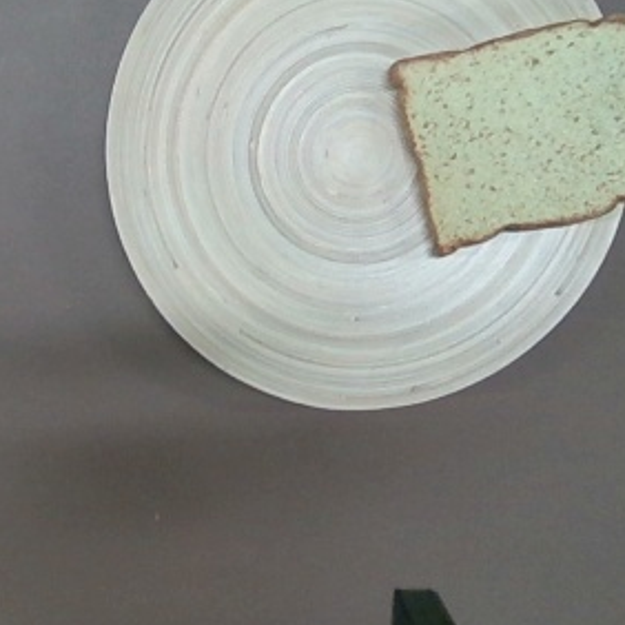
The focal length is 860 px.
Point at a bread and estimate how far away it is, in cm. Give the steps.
Location: (548, 125)
Edges: (520, 33), (568, 222)
Apparent size = √((568 - 520)² + (222 - 33)²) = 195 px
Actual size ≈ 10.9 cm
Depth = focal length × actual size / apparent size = 860 × 10.9 / 195 = 48.1 cm
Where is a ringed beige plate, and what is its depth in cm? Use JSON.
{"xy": [267, 202], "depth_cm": 51.7}
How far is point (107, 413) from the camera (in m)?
0.55
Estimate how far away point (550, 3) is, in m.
0.48
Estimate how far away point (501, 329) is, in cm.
50.9
